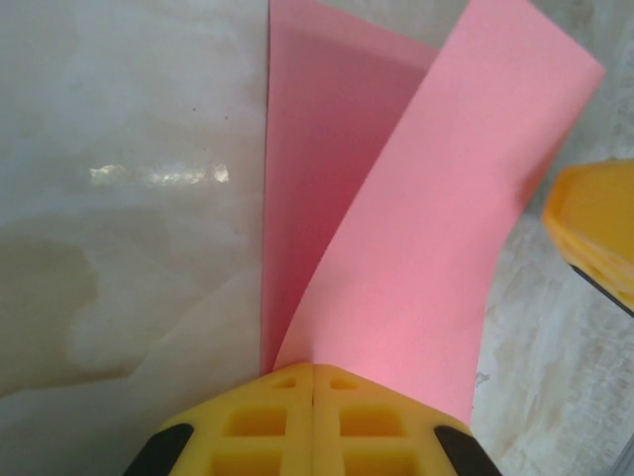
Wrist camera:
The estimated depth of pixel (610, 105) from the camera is 0.194 m.
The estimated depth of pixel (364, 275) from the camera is 0.098 m.
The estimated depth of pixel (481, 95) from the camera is 0.115 m.
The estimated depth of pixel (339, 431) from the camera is 0.063 m.
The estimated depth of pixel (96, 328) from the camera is 0.062 m.
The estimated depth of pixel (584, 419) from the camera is 0.280 m.
